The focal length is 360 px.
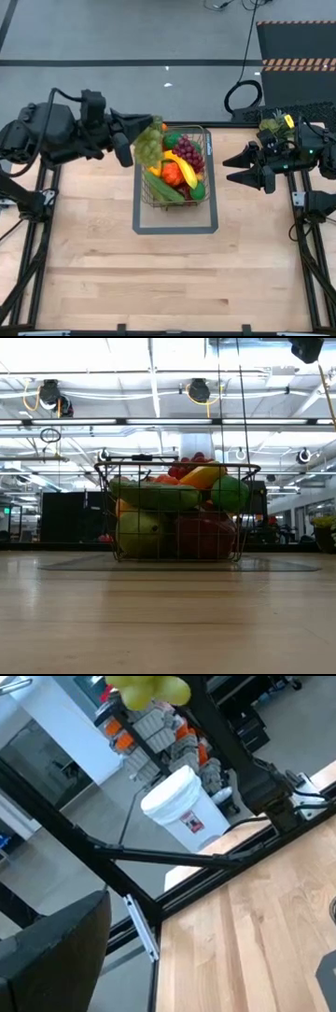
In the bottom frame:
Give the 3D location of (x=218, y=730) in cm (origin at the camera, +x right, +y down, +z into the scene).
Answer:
(8.7, -19.6, 61.7)

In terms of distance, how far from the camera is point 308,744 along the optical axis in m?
2.882

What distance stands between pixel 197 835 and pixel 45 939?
8.134 feet

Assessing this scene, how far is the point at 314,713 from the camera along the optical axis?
3.228 meters

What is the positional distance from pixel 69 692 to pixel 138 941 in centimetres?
507.4

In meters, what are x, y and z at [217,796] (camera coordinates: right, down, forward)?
(0.389, -0.376, 2.811)

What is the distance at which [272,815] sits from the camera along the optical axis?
2.300 ft

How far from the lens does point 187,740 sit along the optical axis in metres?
2.977

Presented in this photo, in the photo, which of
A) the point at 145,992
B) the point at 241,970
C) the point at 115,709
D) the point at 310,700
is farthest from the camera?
the point at 310,700

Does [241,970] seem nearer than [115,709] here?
Yes

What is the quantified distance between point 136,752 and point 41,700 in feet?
10.320

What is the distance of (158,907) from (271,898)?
0.286m

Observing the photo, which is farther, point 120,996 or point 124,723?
point 124,723

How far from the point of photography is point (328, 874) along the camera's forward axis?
0.583 metres

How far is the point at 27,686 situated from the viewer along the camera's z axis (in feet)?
16.491

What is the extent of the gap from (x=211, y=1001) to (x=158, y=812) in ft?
6.418

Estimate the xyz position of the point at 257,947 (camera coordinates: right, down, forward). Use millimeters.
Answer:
(145, 168, 578)

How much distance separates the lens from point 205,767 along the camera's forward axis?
3.124m

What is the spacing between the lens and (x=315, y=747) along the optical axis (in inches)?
108.88

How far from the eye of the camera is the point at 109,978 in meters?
0.819

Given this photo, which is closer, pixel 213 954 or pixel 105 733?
pixel 213 954

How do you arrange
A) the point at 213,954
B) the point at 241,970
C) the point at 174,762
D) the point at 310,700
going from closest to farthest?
1. the point at 241,970
2. the point at 213,954
3. the point at 174,762
4. the point at 310,700

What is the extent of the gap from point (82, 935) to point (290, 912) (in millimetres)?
550
